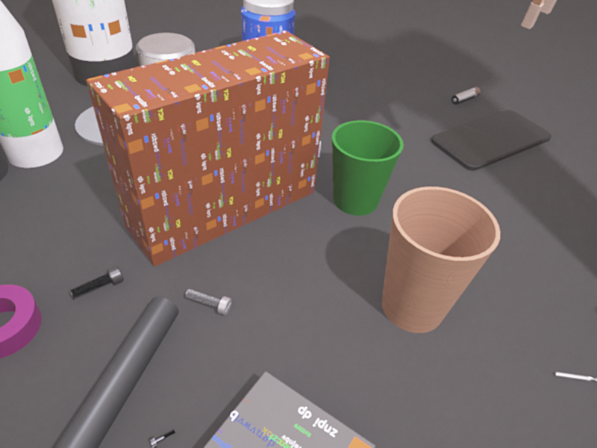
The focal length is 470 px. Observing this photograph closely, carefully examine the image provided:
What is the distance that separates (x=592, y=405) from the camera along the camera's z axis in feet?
1.21

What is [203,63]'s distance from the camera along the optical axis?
1.295ft

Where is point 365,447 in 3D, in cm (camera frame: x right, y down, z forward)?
(4.4, 14.7, 31.1)

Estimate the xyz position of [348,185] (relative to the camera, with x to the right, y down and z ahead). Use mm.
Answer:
(51, -39, 479)

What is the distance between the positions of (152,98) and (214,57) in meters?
0.08

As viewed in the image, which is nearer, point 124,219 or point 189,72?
point 189,72

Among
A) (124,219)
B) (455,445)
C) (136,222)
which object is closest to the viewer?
(455,445)

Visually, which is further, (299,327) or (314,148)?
(314,148)

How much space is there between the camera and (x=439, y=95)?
71.4 cm

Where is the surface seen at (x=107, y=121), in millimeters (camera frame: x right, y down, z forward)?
(-146, -79, 360)

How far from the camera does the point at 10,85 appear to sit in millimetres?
467

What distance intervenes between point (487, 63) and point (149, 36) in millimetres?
559

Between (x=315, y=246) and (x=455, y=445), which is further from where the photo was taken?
(x=315, y=246)

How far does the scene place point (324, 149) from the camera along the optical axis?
1.949ft

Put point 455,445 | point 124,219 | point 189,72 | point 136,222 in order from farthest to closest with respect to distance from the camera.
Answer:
1. point 124,219
2. point 136,222
3. point 189,72
4. point 455,445

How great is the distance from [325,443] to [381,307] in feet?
0.47

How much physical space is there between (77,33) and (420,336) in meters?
0.56

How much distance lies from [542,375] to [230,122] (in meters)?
0.33

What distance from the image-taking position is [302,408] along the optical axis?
12.88 inches

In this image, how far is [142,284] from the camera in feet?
1.40

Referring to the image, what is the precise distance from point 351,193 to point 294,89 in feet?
0.41

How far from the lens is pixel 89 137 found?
57.4cm

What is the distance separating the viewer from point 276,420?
1.049 feet
